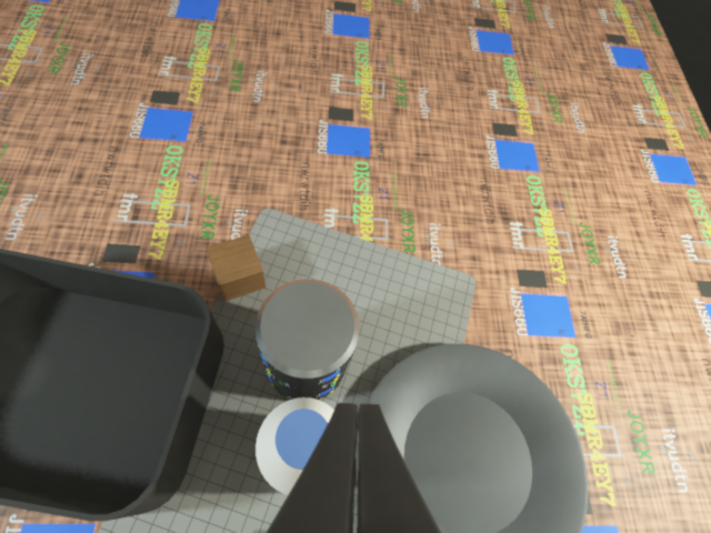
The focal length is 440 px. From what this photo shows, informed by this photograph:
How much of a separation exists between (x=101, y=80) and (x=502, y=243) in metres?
0.52

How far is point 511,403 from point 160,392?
314 mm

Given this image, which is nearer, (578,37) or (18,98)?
(18,98)

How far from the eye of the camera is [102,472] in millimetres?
349

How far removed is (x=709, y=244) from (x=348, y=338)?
1.603ft

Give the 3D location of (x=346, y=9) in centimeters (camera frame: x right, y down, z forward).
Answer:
(-1.4, -37.7, 64.6)

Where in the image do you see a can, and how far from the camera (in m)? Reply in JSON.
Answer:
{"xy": [307, 338], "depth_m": 0.306}

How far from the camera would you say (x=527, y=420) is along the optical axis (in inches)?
15.78

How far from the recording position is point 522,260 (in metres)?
0.49

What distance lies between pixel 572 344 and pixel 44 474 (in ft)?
1.59

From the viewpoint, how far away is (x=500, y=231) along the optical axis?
0.50m

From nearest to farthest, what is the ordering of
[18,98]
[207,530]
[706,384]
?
[207,530], [706,384], [18,98]

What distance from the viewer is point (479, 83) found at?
1.995 ft

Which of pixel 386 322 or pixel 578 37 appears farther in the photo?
pixel 578 37

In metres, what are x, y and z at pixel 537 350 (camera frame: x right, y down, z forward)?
(0.183, 0.084, 0.443)

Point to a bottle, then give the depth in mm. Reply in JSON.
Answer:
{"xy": [290, 440], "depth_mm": 233}

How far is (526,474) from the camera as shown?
0.38 metres

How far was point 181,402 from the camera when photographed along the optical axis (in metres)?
0.31

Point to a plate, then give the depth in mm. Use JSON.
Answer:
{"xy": [484, 442], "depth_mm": 392}

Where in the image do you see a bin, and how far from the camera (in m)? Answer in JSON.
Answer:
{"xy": [99, 386], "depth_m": 0.376}

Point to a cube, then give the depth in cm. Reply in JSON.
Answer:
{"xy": [237, 268], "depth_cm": 39.8}

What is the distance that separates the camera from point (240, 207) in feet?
1.56
